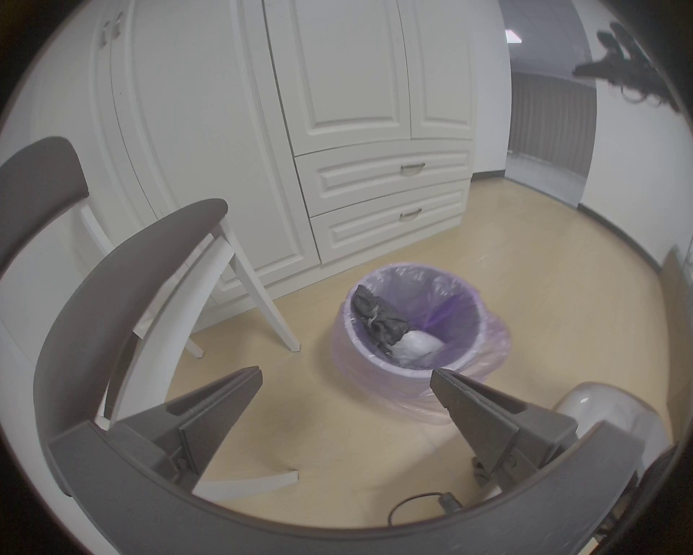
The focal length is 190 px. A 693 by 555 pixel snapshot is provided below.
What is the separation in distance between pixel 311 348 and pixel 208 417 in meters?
0.50

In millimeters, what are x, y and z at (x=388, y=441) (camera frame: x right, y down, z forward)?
(93, 348, 318)

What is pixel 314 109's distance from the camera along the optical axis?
1.227ft

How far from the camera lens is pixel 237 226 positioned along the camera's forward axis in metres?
0.47

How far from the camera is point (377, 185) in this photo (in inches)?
22.82

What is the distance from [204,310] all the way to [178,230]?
21.59 inches

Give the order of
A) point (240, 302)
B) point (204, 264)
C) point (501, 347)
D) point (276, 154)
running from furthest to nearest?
point (240, 302) > point (276, 154) > point (501, 347) > point (204, 264)

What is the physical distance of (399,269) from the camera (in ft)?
1.20

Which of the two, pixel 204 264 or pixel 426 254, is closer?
pixel 204 264

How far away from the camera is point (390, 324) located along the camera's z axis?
270 millimetres

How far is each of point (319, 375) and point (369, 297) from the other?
287 millimetres

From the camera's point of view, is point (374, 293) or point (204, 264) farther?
point (374, 293)

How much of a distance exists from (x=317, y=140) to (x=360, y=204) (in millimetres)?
242

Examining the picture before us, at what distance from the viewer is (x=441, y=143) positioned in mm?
566

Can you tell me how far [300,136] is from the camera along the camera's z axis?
403mm

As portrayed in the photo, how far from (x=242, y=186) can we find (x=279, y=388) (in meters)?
0.54

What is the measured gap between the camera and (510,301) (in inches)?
20.30

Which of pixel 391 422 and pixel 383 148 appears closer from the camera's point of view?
pixel 391 422

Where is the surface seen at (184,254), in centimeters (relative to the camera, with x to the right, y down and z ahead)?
(-16.1, -2.4, 15.1)

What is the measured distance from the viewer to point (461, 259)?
2.329 ft

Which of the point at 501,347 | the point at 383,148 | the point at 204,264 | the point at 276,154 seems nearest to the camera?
the point at 204,264

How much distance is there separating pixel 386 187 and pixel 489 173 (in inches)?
75.85

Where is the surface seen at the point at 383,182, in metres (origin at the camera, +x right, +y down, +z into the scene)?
(0.128, -0.323, 0.581)
